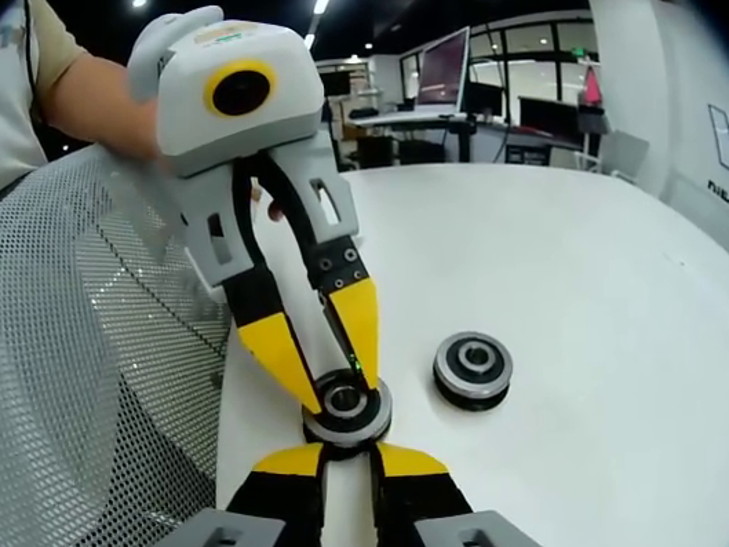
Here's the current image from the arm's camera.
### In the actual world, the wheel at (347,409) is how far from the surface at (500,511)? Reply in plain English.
From the wheel at (347,409) to the surface at (500,511) it is 87 mm.

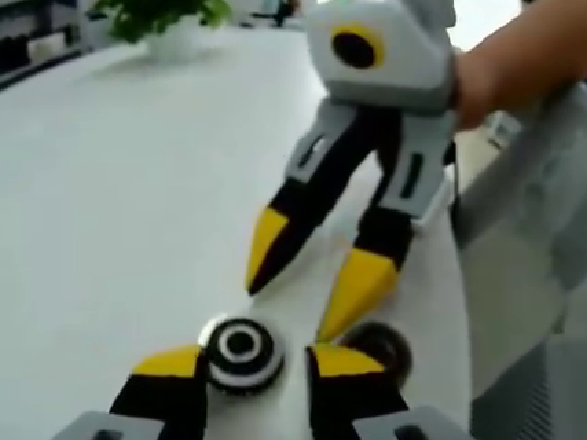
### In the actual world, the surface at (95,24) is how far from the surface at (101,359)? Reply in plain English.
From the surface at (95,24) to the surface at (101,359) it is 1492 mm.

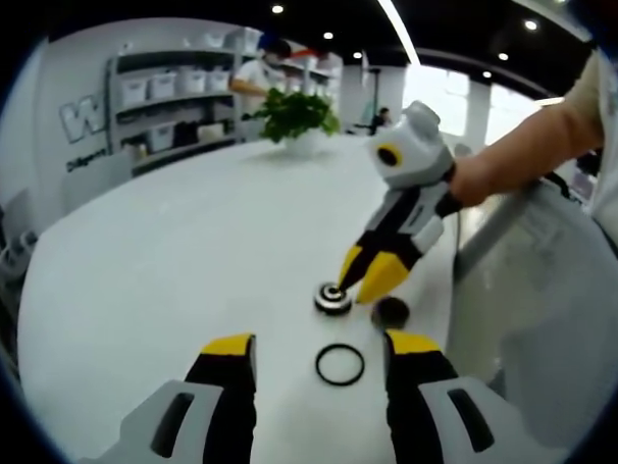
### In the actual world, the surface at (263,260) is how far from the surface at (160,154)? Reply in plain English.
From the surface at (263,260) to the surface at (160,154) it is 2018 mm.

